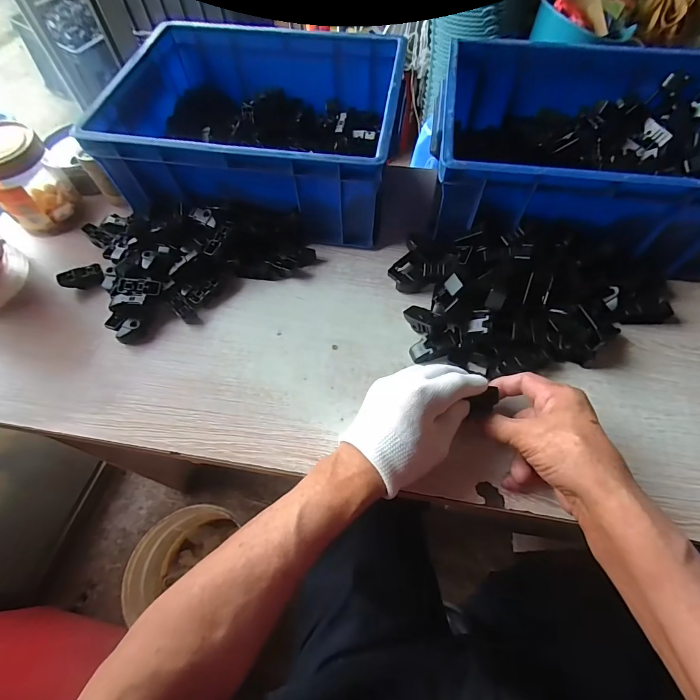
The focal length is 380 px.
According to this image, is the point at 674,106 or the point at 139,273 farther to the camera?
the point at 674,106

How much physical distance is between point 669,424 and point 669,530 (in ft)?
0.56

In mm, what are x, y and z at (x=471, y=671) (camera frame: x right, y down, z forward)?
(109, 288, 339)

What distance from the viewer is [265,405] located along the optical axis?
15.30 inches

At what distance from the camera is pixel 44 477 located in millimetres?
1010

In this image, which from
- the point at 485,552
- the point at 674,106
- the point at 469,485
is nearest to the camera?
the point at 469,485

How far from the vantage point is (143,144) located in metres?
0.40

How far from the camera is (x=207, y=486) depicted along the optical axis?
1.02 meters

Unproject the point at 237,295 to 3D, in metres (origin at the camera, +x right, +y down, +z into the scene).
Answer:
(-0.135, -0.065, 0.452)

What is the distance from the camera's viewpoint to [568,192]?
0.38m

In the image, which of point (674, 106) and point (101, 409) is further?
point (674, 106)

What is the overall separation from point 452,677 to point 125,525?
1.02 meters

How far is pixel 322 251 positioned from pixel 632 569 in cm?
42.3

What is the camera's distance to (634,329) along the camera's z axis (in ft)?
1.39

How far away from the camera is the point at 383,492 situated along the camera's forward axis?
297 mm

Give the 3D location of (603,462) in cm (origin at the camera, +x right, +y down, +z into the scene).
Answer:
(17.9, 8.0, 26.7)

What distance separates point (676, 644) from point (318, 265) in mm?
447

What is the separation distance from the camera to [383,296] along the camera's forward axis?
45.1cm

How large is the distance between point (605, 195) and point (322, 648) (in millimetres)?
564

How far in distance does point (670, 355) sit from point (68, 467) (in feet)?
4.37

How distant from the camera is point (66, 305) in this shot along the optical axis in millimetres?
461

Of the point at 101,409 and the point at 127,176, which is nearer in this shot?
the point at 101,409

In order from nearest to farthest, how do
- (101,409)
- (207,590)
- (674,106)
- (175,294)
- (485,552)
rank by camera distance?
1. (207,590)
2. (101,409)
3. (175,294)
4. (674,106)
5. (485,552)
